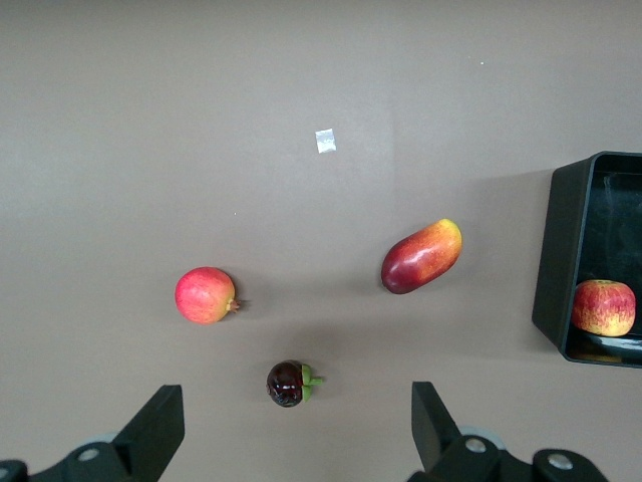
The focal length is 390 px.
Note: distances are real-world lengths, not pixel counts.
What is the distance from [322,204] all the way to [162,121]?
0.835 feet

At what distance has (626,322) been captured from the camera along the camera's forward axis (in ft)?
1.558

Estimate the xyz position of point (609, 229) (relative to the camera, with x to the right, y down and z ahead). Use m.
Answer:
(0.387, -0.022, 0.523)

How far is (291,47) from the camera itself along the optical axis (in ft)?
1.709

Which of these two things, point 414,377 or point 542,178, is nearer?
point 542,178

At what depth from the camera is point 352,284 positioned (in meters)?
0.554

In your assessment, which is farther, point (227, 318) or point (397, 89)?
point (227, 318)

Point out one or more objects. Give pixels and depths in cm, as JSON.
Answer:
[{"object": "small dark purple fruit", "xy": [289, 384], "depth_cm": 52.5}, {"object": "oblong red-yellow fruit", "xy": [420, 256], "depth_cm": 48.9}, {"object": "round red fruit", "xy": [206, 295], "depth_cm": 50.0}]

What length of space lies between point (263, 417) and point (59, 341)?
336 mm

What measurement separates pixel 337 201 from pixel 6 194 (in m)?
0.491

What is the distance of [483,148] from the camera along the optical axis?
1.709 ft

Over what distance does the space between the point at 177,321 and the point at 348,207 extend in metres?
0.306

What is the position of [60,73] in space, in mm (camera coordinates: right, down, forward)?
(-373, -243, 545)

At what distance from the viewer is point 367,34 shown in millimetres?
513

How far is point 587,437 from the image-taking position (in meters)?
0.560

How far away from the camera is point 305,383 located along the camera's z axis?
53.2 centimetres

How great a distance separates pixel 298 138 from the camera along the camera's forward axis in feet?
1.753

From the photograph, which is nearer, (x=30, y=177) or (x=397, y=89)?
(x=397, y=89)
